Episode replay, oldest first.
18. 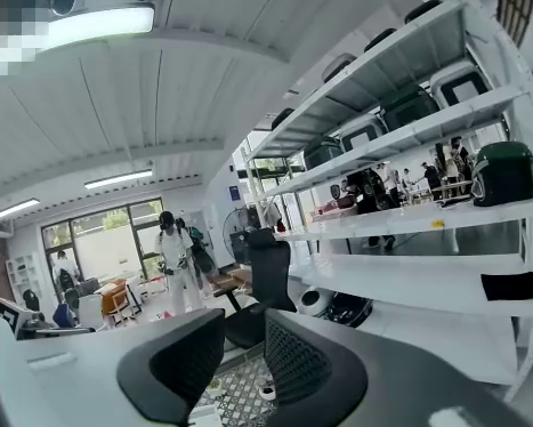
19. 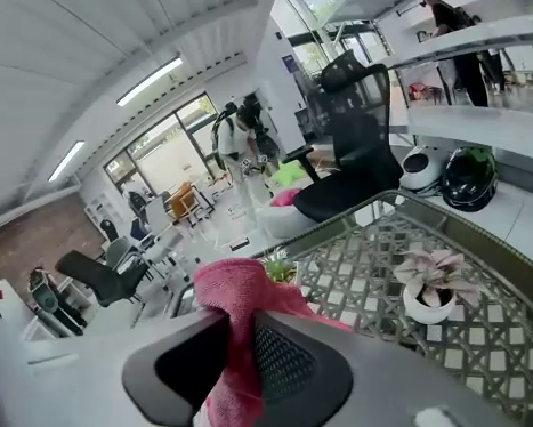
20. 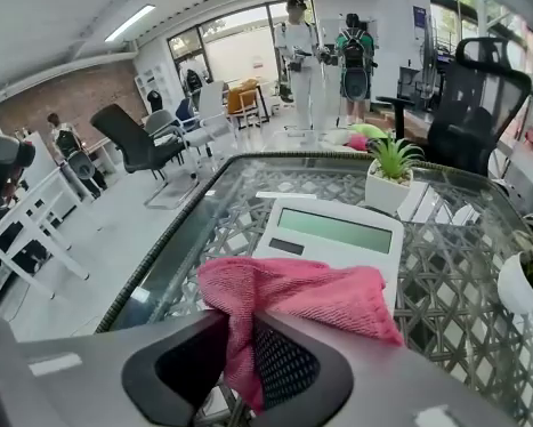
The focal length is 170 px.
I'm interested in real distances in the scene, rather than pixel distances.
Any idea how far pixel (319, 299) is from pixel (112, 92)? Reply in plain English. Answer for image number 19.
The direct distance between pixel (319, 299) and pixel (112, 92) works out to 3.84 m.
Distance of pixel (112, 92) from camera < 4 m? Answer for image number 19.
yes
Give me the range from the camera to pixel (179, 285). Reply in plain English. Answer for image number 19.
The camera sees pixel (179, 285) at a depth of 1.61 m.
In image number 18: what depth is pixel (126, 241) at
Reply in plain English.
From the look of it, pixel (126, 241) is 3.47 m from the camera.
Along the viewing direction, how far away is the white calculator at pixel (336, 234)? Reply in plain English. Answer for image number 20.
The white calculator at pixel (336, 234) appears at a camera distance of 0.15 m.
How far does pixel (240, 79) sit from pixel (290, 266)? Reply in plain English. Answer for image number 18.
A straight line from pixel (290, 266) to pixel (240, 79) would be 2.28 m long.
